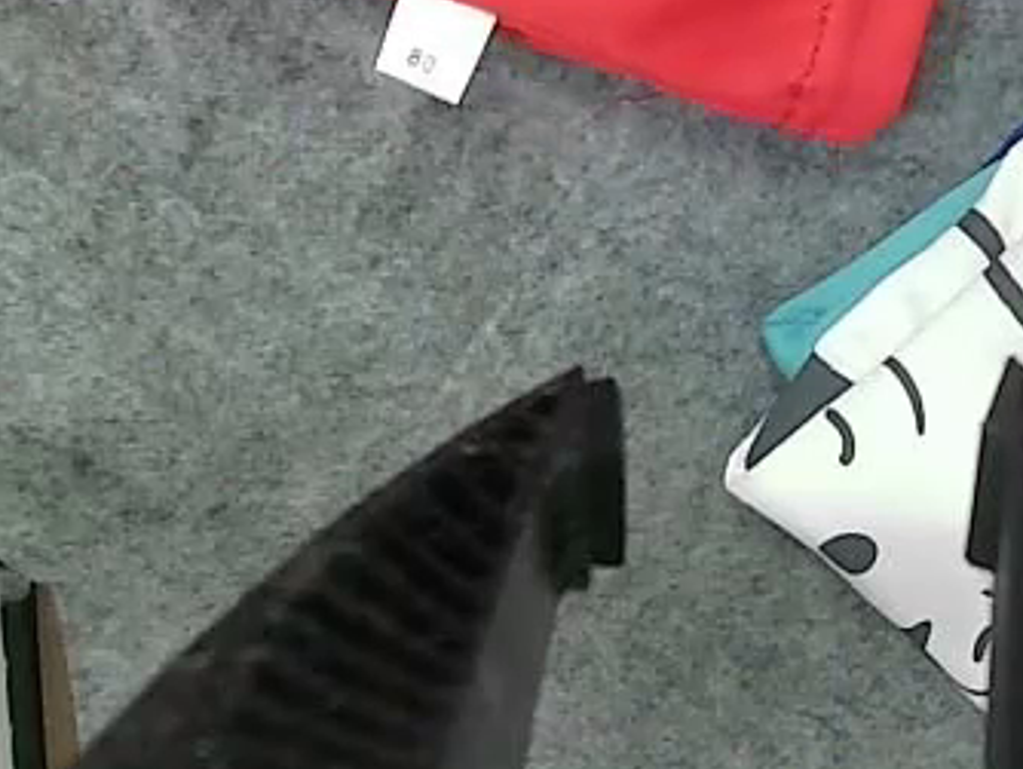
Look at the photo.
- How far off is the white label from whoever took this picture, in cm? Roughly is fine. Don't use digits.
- Twenty-three centimetres
